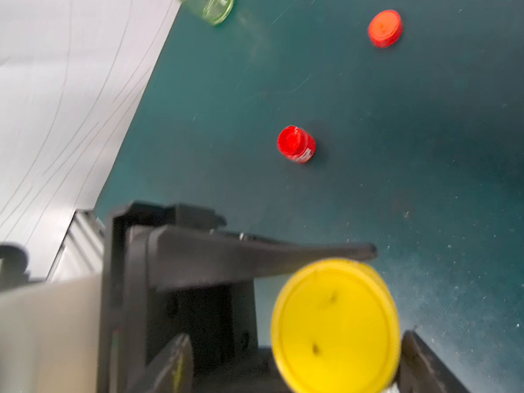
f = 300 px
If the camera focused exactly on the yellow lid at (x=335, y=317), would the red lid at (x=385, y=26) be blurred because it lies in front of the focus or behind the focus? Behind the focus.
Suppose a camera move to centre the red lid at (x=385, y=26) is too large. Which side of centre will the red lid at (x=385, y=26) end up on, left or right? Left.
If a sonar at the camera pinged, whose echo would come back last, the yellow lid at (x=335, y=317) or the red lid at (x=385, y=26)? The red lid.
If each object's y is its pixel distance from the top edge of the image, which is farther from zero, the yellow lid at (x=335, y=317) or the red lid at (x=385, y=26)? The yellow lid.
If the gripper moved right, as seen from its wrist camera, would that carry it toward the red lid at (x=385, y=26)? Yes.
